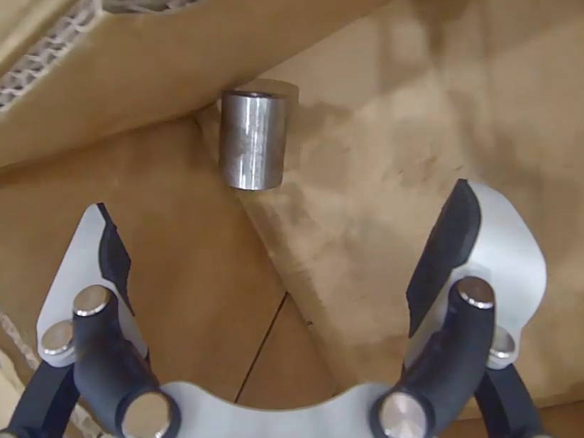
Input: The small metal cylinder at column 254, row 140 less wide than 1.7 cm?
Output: No.
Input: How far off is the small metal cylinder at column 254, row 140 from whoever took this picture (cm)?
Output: 19.5 cm.
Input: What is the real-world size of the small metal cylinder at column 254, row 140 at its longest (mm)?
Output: 57 mm.
